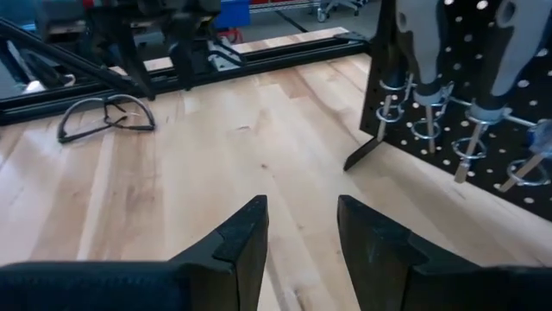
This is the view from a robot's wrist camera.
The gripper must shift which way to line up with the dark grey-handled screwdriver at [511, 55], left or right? Right.
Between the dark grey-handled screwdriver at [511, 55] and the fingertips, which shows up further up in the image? The dark grey-handled screwdriver at [511, 55] is further up in the image.
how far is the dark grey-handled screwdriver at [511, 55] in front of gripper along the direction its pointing 8.0 cm along the approach axis.
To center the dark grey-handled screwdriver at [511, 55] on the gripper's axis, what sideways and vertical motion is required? Shift 12.9 cm to the right and 5.5 cm up.
